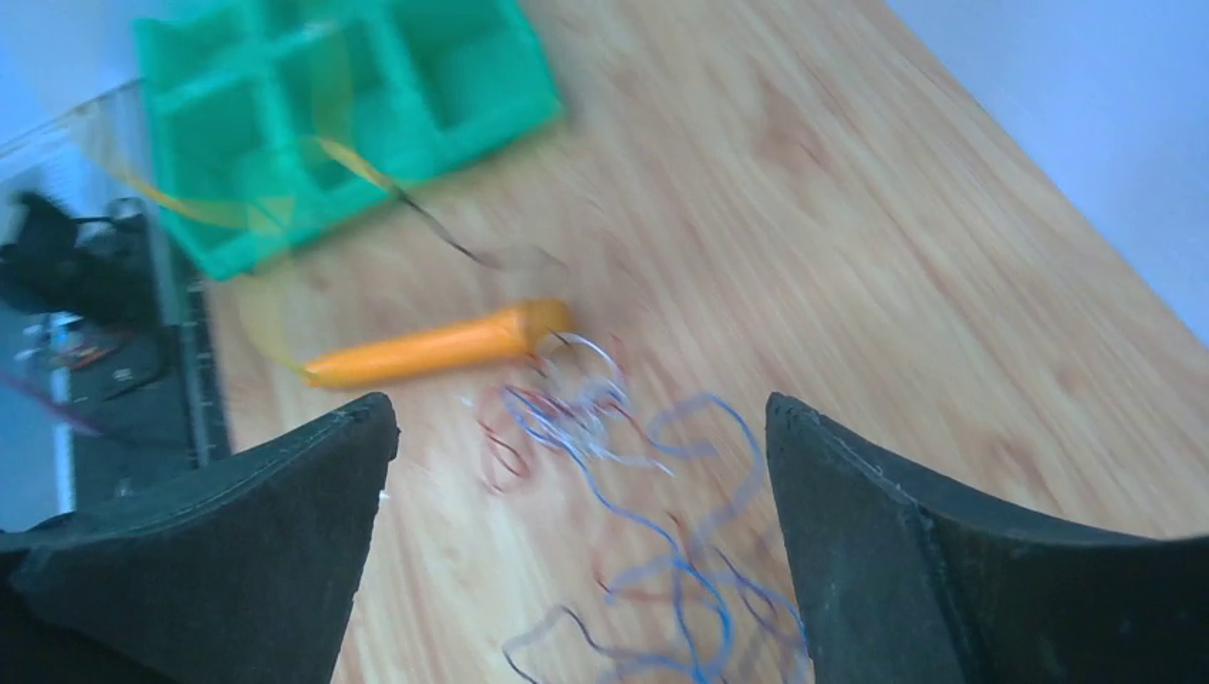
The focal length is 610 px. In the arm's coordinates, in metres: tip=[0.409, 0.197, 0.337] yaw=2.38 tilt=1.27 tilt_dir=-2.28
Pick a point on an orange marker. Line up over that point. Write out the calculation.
Orange marker: at (496, 338)
Where the gripper would land: (661, 528)
Offset right in the image ≈ -0.120 m
Offset up in the image ≈ 0.139 m
Image right, in the arm's axes = (cos(yaw), sin(yaw)) = (cos(2.38), sin(2.38)) = (-0.724, 0.690)
Image up, in the arm's axes = (-sin(yaw), cos(yaw)) = (-0.690, -0.724)
Move = offset right × image right + offset up × image up = -0.120 × (-0.724, 0.690) + 0.139 × (-0.690, -0.724) = (-0.009, -0.183) m
New position = tip + move = (0.409, 0.197) + (-0.009, -0.183) = (0.400, 0.014) m
Length of the move = √((-0.009)² + (-0.183)²) = 0.183 m
Lined up before moving (within 0.02 m)? 0.183 ≥ 0.02, so no
